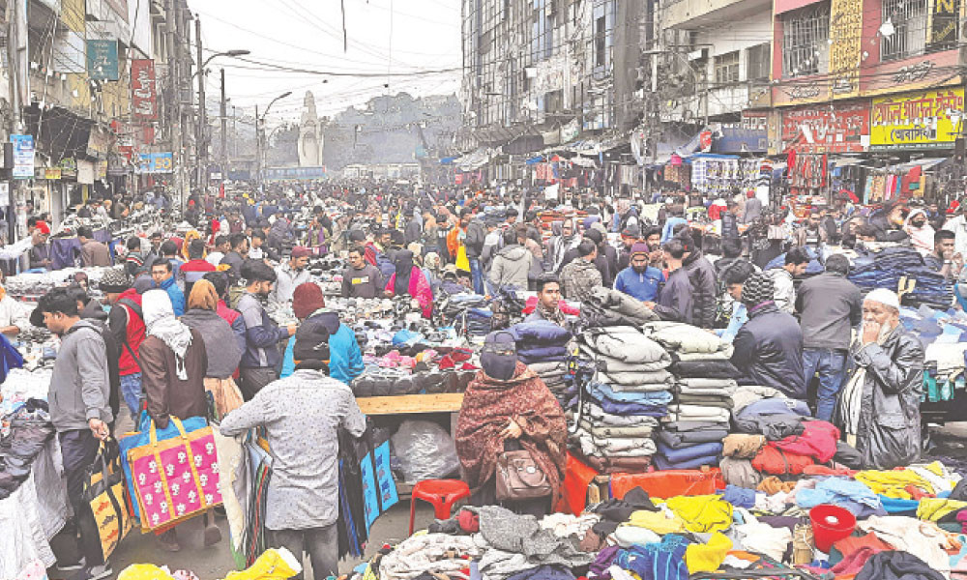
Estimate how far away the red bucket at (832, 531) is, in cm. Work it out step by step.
Edge pixels: (828, 503), (828, 553)
True size ≈ 25.1 cm
Apparent size = 553 - 503 = 50 px
Focal length ≈ 910 px
Distance from the camera = focal length × true size / apparent size = 910 × 25.1 / 50 = 456.8 cm
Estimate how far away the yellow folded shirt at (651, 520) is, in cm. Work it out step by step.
Edge pixels: (626, 522), (682, 524)
True size ≈ 29.6 cm
Apparent size = √((682 - 626)² + (524 - 522)²) = 56 px
Distance from the camera = focal length × true size / apparent size = 910 × 29.6 / 56 = 481.0 cm
